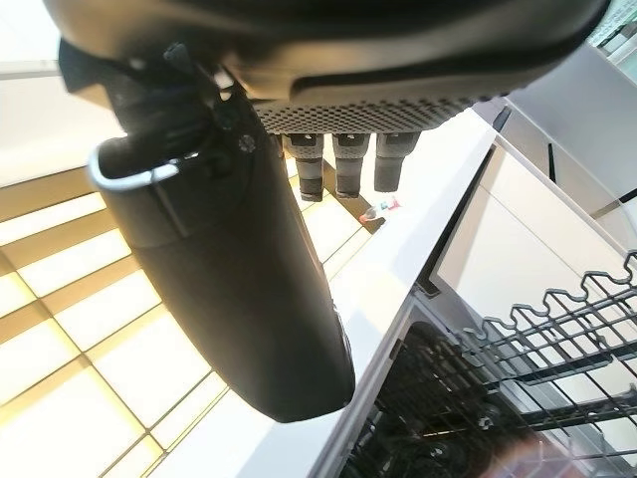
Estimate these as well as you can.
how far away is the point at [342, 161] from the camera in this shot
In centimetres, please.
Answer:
Its depth is about 16.7 cm.
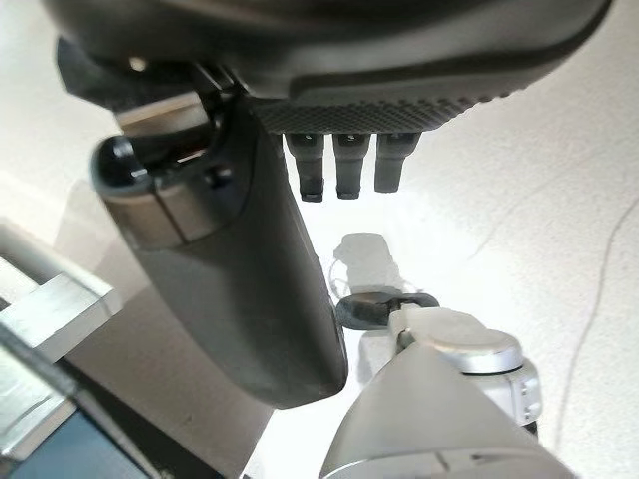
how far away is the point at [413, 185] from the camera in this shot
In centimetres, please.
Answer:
Its depth is about 63.3 cm.
